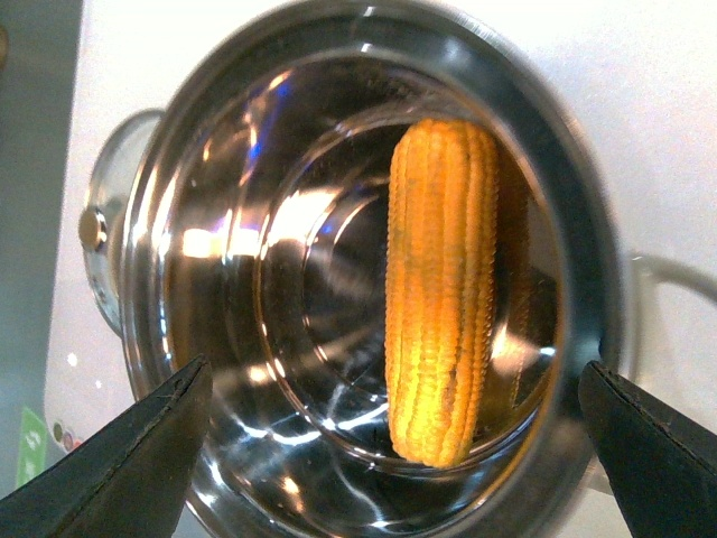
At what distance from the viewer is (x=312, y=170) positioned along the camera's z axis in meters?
0.28

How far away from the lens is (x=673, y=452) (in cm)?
7.4

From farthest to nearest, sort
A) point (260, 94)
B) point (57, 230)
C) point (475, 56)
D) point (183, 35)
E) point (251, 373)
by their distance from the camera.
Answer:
point (57, 230), point (183, 35), point (251, 373), point (260, 94), point (475, 56)

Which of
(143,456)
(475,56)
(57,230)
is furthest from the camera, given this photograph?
(57,230)

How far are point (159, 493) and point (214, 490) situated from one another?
0.542 feet

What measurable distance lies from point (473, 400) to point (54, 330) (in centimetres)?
58.7

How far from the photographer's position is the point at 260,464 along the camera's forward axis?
246 mm

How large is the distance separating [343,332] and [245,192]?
0.11 m

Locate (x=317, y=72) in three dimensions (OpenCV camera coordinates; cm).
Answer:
(-1.8, -8.7, 19.2)

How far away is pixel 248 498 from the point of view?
0.22 meters

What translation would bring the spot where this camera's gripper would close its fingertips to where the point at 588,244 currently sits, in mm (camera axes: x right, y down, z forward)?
(56, -31, 24)

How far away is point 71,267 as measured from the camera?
546 mm

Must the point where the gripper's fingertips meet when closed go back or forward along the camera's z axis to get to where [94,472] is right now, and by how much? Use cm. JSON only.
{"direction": "back", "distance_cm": 3.4}

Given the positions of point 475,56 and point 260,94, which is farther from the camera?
point 260,94

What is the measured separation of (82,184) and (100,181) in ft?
0.15

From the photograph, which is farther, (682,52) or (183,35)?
(183,35)

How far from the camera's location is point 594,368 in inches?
3.83

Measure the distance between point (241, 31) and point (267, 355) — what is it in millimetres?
189

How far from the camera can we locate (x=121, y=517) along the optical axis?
0.07 metres

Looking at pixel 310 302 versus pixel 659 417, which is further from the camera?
pixel 310 302

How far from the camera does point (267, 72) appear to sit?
0.640 feet

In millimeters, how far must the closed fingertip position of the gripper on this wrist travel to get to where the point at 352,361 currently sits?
198

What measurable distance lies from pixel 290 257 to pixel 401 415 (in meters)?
0.13

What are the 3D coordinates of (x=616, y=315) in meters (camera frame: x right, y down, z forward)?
(0.071, 0.011, 0.121)

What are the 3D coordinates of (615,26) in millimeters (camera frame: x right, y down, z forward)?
(141, -136, 243)

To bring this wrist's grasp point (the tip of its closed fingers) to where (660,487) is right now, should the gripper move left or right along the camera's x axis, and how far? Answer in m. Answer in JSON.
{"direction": "right", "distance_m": 0.045}

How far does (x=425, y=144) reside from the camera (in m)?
0.19
